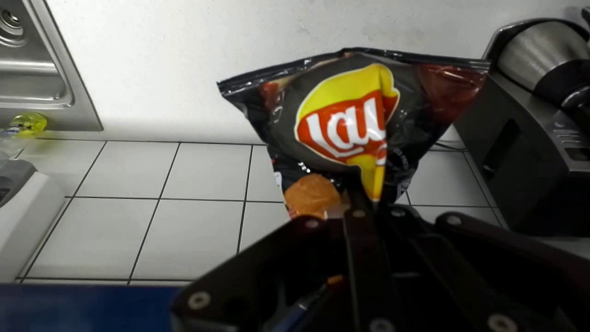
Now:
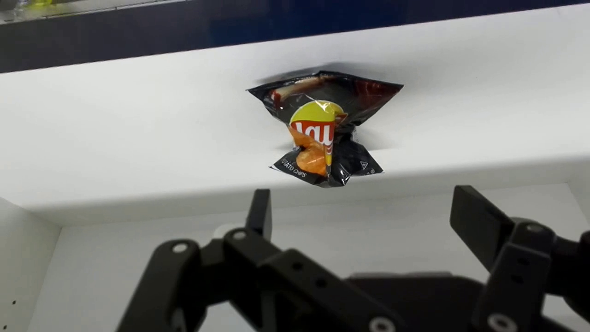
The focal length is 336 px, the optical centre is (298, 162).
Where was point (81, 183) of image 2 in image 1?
out of view
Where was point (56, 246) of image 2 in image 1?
out of view
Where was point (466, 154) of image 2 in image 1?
out of view
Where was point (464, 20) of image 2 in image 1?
out of view
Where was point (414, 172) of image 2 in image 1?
out of view
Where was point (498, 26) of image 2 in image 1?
out of view
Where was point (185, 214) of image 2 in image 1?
out of view
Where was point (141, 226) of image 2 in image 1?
out of view
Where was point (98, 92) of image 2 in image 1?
out of view
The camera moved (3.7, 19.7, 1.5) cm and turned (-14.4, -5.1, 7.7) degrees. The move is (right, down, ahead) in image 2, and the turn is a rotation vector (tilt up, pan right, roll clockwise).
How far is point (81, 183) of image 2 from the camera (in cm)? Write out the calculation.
Match in image 1: out of view, so can't triangulate
Depth ~ 45.0 cm
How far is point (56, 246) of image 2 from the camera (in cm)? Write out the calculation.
Match in image 1: out of view, so can't triangulate
Depth ~ 55.5 cm
